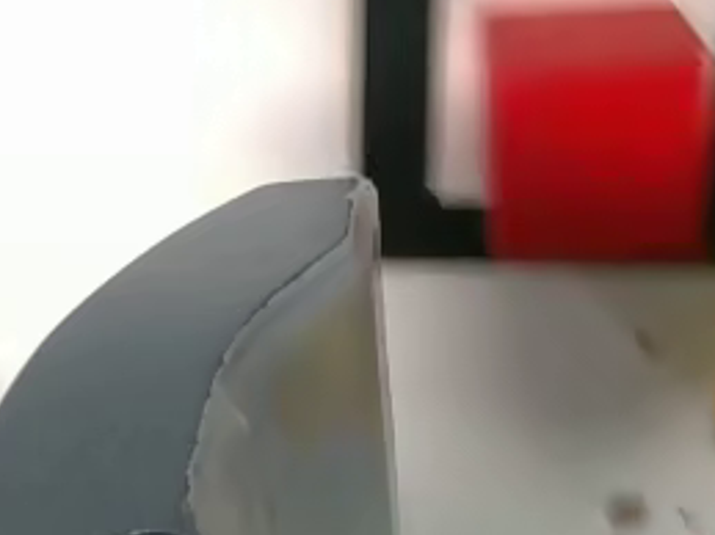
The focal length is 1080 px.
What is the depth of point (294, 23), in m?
0.231
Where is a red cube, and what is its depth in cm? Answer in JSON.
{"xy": [605, 95], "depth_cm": 19.4}
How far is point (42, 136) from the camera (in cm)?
24.6
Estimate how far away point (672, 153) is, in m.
0.199
